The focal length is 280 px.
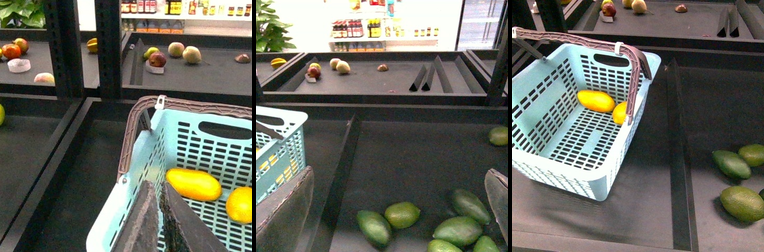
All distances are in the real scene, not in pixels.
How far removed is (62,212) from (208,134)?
34.9 centimetres

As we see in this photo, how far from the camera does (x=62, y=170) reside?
0.65 metres

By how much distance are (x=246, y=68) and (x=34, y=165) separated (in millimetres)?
1082

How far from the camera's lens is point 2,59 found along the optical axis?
141.0 centimetres

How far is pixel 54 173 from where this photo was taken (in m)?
0.61

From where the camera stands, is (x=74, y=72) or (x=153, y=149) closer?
(x=153, y=149)

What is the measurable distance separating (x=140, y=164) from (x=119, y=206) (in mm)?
92

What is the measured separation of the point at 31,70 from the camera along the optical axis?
1286 millimetres

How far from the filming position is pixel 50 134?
83.8 cm

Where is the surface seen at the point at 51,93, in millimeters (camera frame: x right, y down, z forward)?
(-259, -113, 973)

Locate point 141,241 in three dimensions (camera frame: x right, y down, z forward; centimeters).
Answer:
(0.4, 2.8, 6.7)

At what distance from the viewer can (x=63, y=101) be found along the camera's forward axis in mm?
887

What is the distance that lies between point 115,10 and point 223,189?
0.54 meters

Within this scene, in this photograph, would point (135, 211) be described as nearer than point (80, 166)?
Yes

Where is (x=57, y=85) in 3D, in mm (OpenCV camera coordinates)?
(-219, -130, 892)

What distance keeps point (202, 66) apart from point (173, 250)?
4.404ft

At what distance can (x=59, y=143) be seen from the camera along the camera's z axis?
0.72 metres

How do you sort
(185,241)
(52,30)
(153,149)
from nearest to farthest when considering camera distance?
1. (185,241)
2. (153,149)
3. (52,30)

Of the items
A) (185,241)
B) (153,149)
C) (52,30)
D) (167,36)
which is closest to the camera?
(185,241)

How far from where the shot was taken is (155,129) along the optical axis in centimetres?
52.4

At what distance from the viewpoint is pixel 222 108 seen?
35.5 cm

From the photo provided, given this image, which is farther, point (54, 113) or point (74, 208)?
point (54, 113)

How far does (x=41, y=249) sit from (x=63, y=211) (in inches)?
3.71
